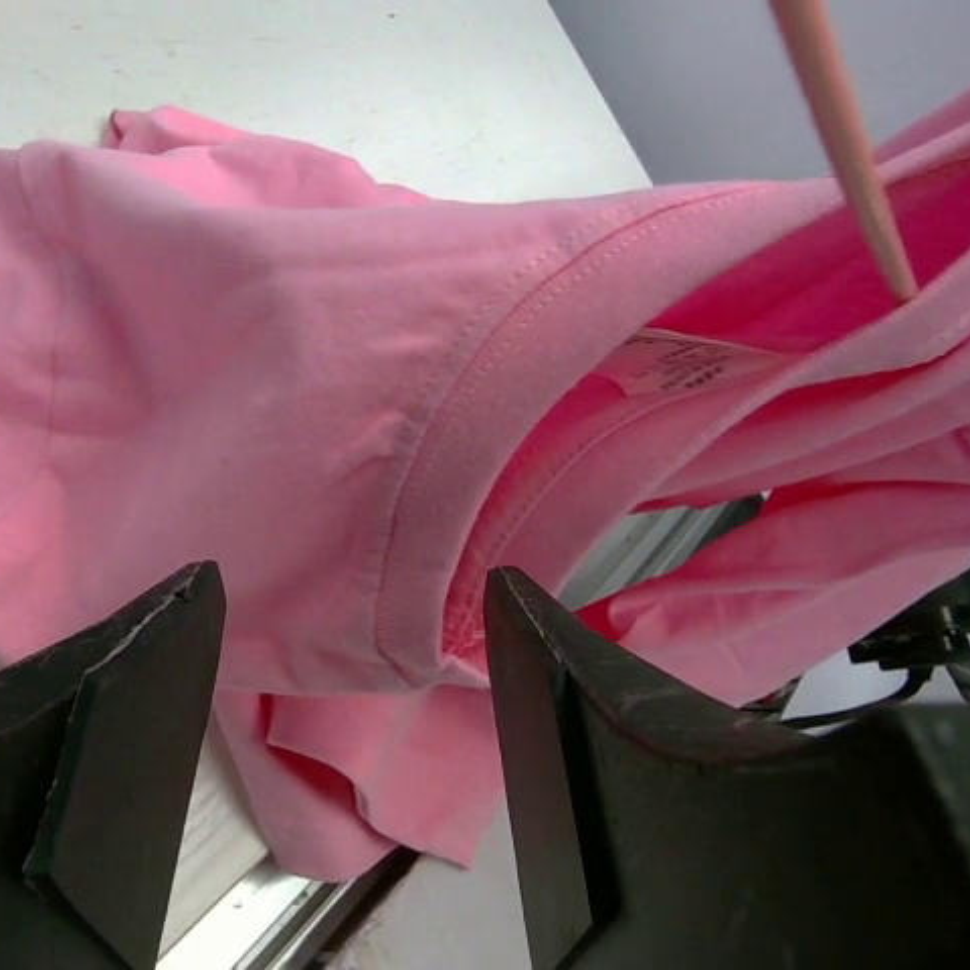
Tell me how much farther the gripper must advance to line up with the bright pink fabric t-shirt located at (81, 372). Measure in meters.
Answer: ~0.086 meters.
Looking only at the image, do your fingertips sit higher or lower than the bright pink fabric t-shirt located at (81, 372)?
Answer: Lower.
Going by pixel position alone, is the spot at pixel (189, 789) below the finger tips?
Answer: Yes.
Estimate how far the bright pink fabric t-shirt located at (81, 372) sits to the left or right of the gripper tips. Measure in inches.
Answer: 3.1 inches to the left.
